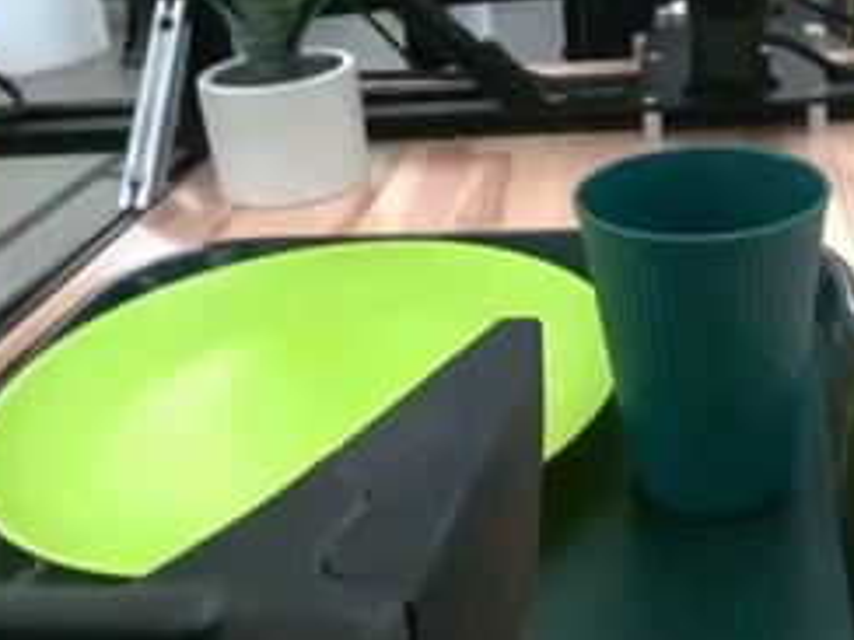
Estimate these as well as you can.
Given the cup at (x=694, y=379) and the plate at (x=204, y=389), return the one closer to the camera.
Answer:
the cup
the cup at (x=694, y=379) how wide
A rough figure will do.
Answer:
7 cm
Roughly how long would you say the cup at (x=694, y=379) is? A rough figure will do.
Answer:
12 cm
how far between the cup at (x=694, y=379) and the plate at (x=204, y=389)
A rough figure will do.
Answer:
23 cm
